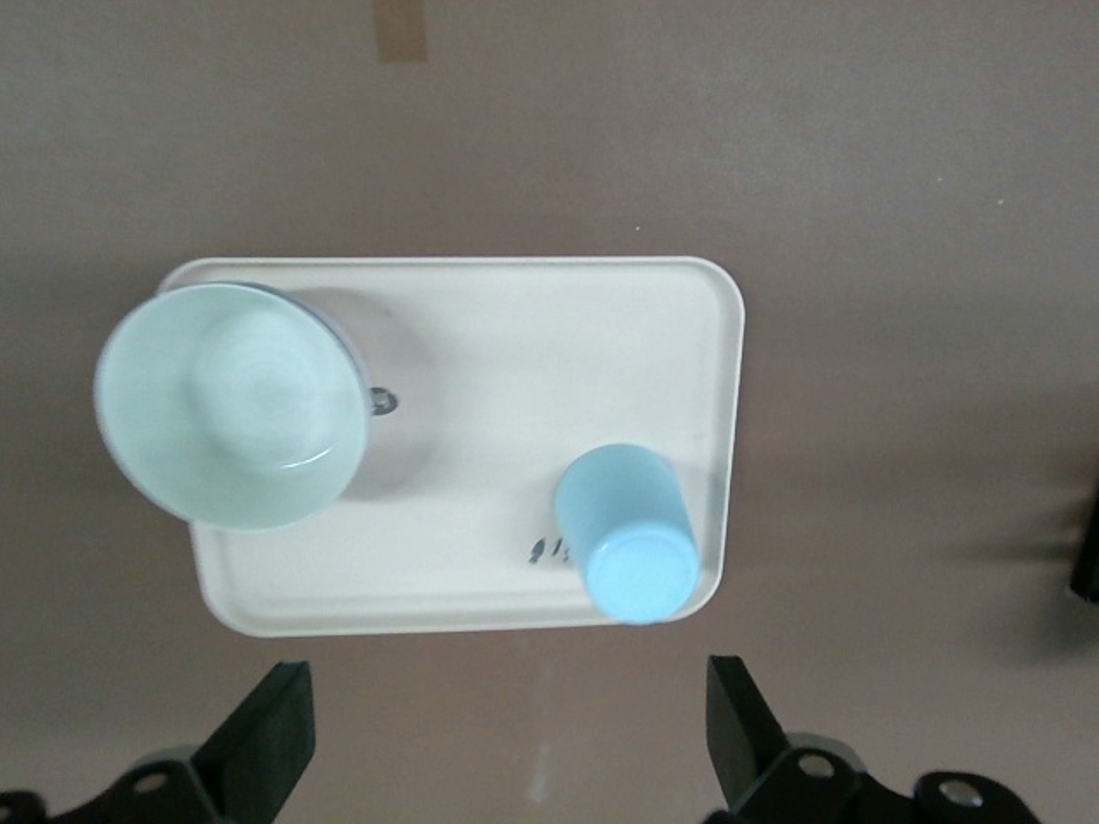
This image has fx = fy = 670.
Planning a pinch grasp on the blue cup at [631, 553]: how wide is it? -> To grasp the blue cup at [631, 553], the gripper must open about 60mm.
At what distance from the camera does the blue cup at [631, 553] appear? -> Measured from the camera, the blue cup at [631, 553] is 304mm away.
